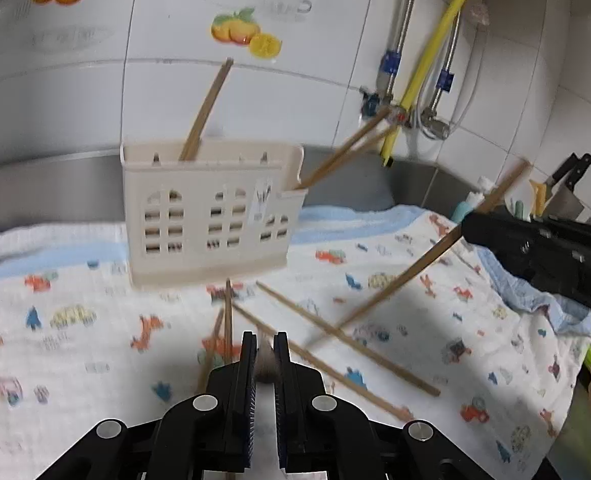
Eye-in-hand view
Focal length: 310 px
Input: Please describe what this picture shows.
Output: Thin brown sticks lie on a printed cloth near a cream slotted container holding more sticks, with a white tiled wall and a yellow pipe behind, and black gripper parts in the foreground.
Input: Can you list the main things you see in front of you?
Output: Cream slotted container, brown sticks, printed cloth, yellow pipe, tiled wall
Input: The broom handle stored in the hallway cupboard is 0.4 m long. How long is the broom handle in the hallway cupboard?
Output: 0.4 m
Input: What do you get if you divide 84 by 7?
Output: Dividing 84 by 7 gives 12.
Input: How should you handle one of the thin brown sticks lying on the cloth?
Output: Grip it gently near the middle
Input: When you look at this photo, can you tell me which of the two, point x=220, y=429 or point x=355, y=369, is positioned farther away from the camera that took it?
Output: point x=355, y=369
